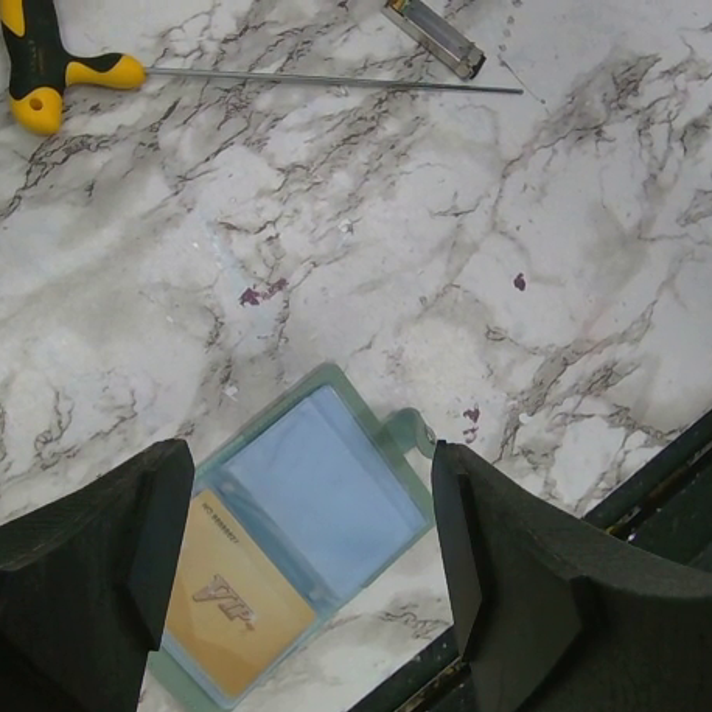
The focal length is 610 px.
* **lateral correction for the gold card:** left
* **estimated depth of the gold card (millimeters):** 285
